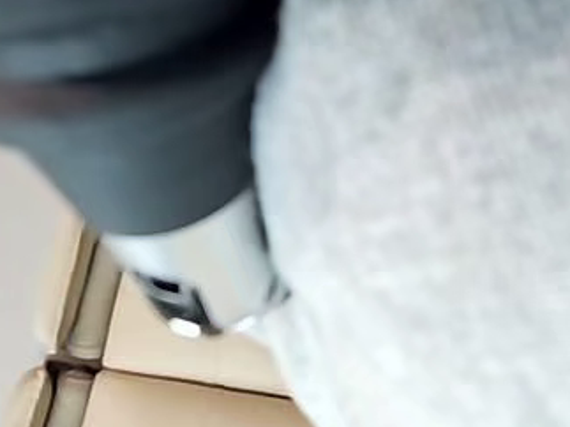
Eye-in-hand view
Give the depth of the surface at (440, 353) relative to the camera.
55 mm
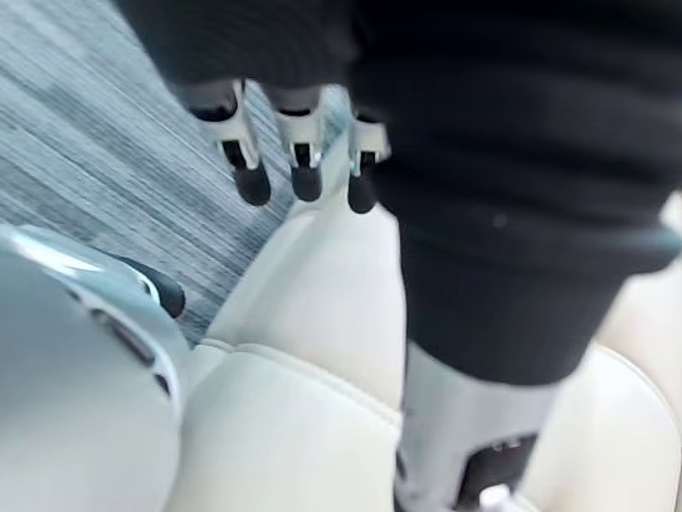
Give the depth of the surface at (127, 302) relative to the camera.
206 mm
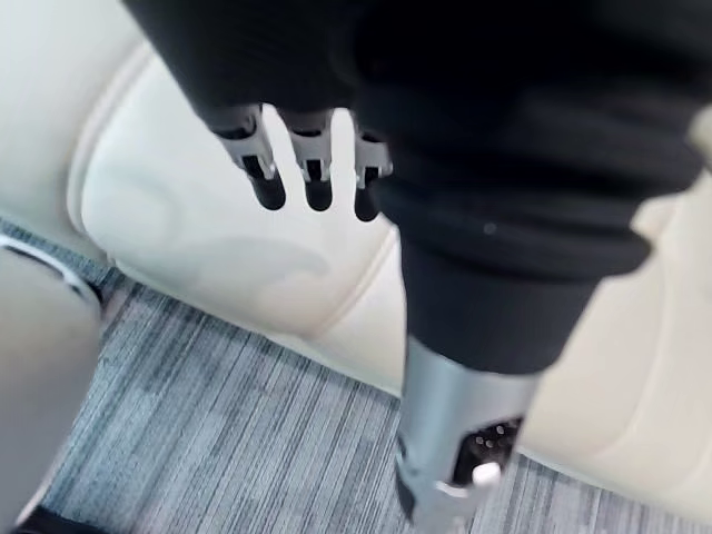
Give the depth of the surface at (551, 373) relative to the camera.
318 mm
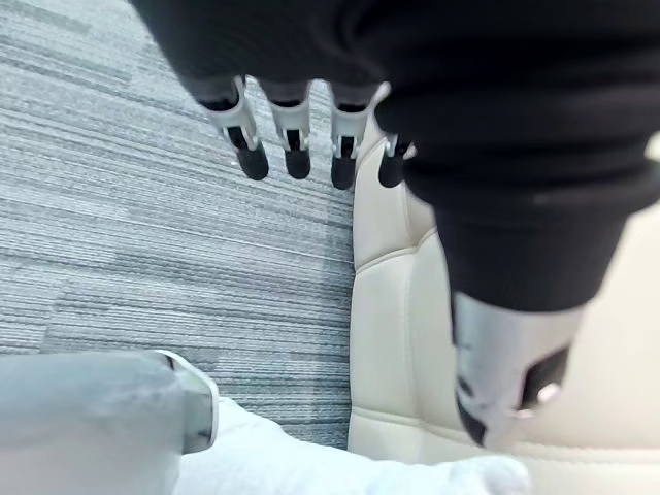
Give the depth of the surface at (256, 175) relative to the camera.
159 mm
